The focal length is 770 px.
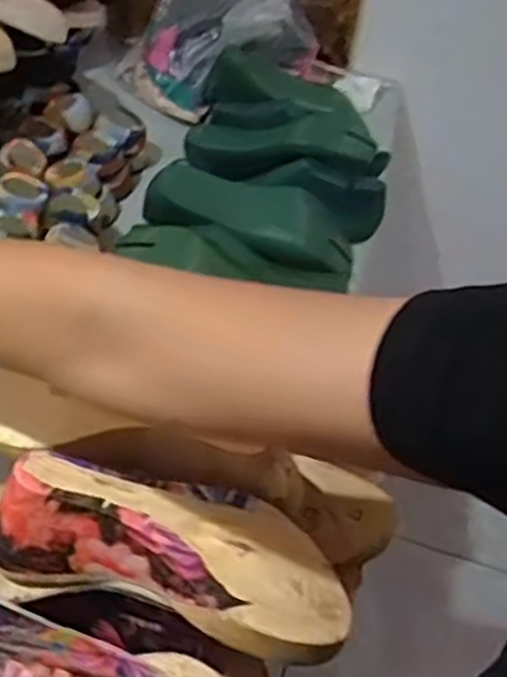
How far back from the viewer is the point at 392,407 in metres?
0.276

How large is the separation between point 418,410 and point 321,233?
0.574 meters

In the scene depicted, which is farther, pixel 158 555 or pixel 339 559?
pixel 339 559

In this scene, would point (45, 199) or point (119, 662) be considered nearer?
point (119, 662)

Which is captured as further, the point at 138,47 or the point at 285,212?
the point at 138,47

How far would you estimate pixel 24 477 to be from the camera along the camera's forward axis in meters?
0.462

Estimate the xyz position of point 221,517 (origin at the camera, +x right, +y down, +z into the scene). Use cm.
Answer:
(-2.0, 10.5, 46.9)

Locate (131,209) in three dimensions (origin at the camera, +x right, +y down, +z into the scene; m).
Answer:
(-0.153, -0.161, 0.946)

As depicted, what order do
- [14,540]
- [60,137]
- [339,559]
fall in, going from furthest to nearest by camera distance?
[60,137], [339,559], [14,540]

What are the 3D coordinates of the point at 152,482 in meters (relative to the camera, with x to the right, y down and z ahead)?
(-0.062, 0.086, 0.475)

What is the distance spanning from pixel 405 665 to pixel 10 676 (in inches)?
42.24

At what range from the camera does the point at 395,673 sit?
1.327m

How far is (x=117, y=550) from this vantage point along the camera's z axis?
46.8 cm

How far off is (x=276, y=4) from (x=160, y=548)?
28.83 inches

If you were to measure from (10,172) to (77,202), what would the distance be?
89 millimetres

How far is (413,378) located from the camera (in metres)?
0.273

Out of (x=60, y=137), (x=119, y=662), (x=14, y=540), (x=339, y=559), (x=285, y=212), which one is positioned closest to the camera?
(x=119, y=662)

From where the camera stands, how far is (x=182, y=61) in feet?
3.330

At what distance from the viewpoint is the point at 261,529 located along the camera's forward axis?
0.473m

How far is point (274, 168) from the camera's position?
851 millimetres

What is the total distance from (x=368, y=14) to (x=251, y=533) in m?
0.856

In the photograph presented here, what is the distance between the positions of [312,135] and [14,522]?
0.562m

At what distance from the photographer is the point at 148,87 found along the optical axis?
41.00 inches
